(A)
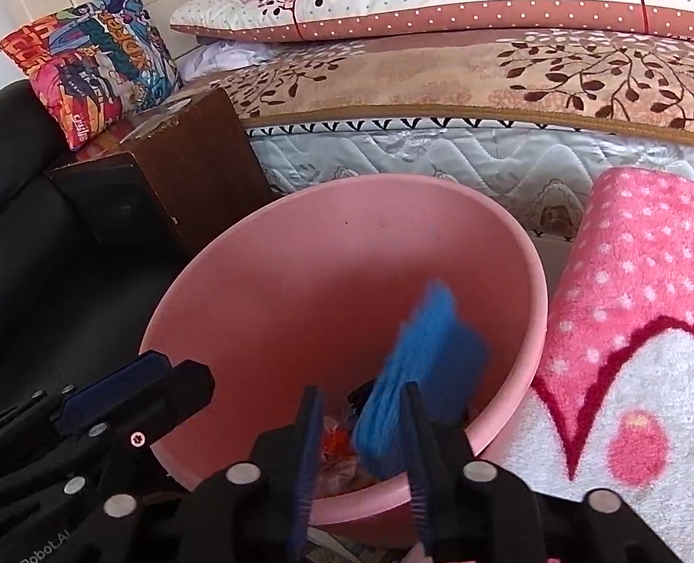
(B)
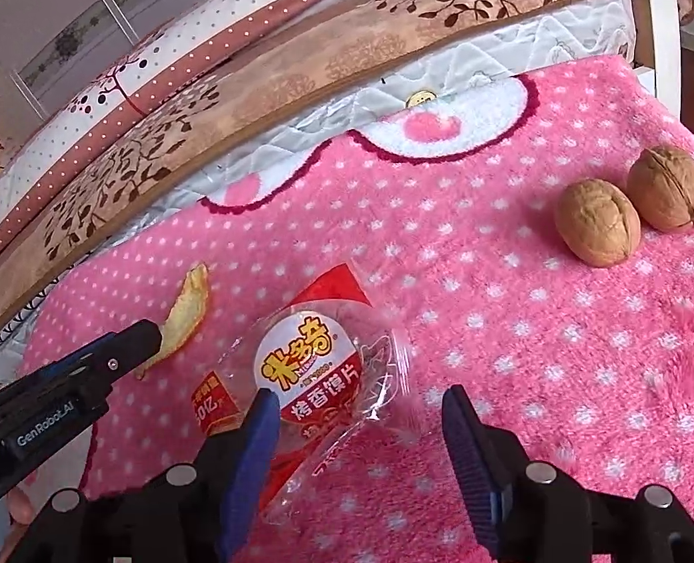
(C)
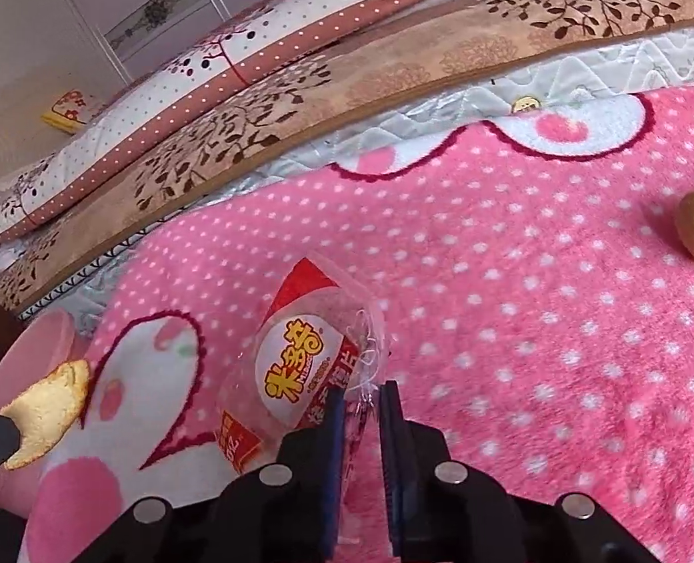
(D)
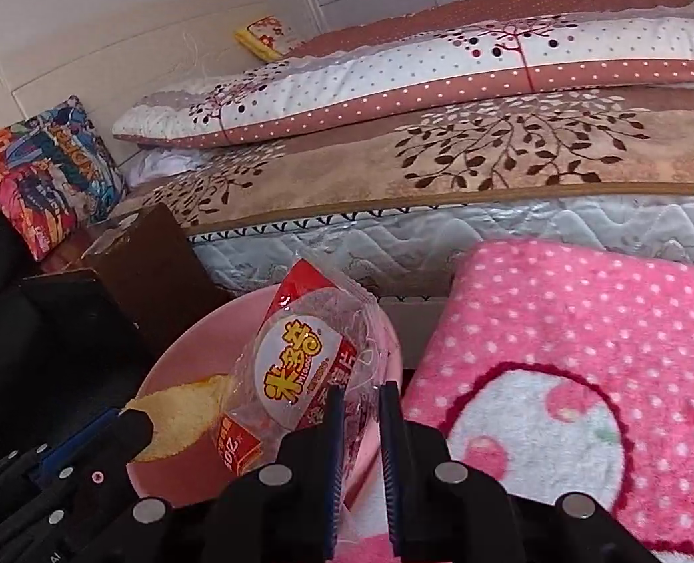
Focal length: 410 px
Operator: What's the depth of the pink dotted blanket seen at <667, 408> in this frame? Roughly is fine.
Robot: Roughly 0.18 m
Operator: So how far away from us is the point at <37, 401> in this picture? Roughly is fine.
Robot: Roughly 0.68 m
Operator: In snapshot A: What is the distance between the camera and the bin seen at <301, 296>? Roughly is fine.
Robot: Roughly 0.32 m
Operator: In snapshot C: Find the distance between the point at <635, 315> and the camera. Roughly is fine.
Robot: Roughly 0.14 m
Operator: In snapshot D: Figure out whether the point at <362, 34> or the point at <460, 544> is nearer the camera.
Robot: The point at <460, 544>
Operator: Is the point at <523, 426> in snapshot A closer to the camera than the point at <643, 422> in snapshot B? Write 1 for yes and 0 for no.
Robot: 0
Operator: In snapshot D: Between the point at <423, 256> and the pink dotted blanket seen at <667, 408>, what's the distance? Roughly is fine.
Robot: Roughly 0.43 m
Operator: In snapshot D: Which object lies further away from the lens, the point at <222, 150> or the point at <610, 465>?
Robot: The point at <222, 150>
